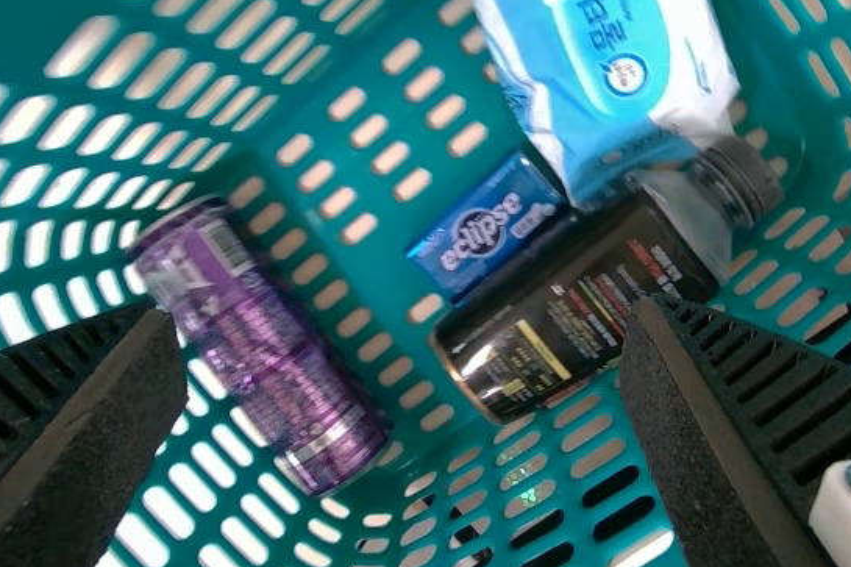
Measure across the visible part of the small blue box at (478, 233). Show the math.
Real size: about 7.2 cm
Edge pixels: (431, 276), (542, 178)
Size in pixels = sqrt((542 - 431)^2 + (276 - 178)^2) = 148 px
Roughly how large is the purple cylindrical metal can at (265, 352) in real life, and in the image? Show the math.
Real size: about 14.8 cm
Edge pixels: (165, 218), (355, 473)
Size in pixels = sqrt((355 - 165)^2 + (473 - 218)^2) = 318 px
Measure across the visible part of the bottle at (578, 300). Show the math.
Real size: about 16.9 cm
Edge pixels: (459, 386), (768, 166)
Size in pixels = sqrt((768 - 459)^2 + (386 - 166)^2) = 379 px
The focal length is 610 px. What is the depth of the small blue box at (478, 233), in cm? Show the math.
Depth = focal length * real size / size in pixels = 610 * 7.2 / 148 = 29.7 cm
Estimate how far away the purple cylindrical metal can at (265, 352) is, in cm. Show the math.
Depth = focal length * real size / size in pixels = 610 * 14.8 / 318 = 28.4 cm
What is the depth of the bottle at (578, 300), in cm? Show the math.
Depth = focal length * real size / size in pixels = 610 * 16.9 / 379 = 27.2 cm
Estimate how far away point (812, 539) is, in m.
0.07
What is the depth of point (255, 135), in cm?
30.6
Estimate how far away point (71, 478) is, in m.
0.08
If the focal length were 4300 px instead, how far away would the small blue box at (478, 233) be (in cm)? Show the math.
Depth = focal length * real size / size in pixels = 4300 * 7.2 / 148 = 209.2 cm
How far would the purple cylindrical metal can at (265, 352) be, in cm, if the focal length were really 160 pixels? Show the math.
Depth = focal length * real size / size in pixels = 160 * 14.8 / 318 = 7.4 cm
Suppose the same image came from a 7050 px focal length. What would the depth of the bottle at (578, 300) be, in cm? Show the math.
Depth = focal length * real size / size in pixels = 7050 * 16.9 / 379 = 314.4 cm
